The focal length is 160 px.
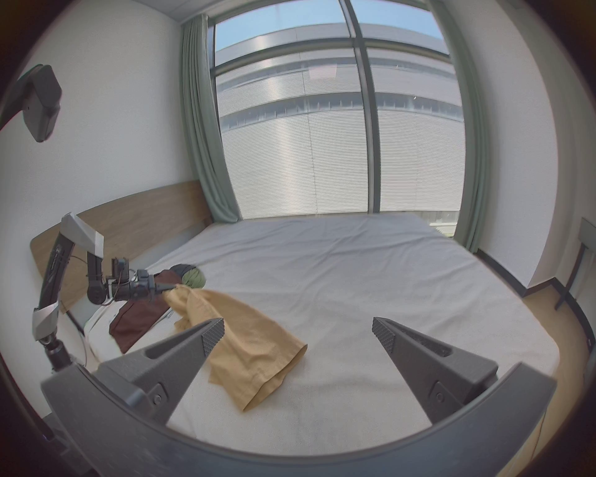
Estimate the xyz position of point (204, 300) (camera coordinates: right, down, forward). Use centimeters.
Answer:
(-27.3, 18.1, 41.2)

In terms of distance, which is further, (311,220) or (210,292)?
(311,220)

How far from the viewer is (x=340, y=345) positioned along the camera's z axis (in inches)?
13.87

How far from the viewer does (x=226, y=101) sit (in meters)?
1.178

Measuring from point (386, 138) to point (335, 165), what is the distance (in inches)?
19.63

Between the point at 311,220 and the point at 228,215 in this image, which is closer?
the point at 311,220

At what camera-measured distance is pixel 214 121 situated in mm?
1144

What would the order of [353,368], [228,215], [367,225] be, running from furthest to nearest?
1. [228,215]
2. [367,225]
3. [353,368]

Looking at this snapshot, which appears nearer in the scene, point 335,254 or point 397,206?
point 335,254

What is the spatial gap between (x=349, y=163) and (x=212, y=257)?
1328 mm

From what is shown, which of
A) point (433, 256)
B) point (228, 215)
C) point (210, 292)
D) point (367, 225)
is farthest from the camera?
point (228, 215)

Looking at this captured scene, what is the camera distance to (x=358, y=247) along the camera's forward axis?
2.625ft

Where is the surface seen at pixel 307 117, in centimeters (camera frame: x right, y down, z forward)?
(8.9, -105.8, 120.7)

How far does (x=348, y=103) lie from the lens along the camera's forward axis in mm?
1116

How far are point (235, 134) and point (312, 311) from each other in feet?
5.225

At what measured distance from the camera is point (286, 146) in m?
1.319

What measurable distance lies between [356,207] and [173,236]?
5.389 ft

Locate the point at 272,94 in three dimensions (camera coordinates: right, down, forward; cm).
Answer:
(-22.8, -130.0, 113.7)

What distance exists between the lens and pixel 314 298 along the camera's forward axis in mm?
520

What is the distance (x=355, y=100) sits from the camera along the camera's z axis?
3.606 ft

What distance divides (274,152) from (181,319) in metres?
1.400

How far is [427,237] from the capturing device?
80.9 cm

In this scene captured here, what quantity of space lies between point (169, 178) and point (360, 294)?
5.237 feet
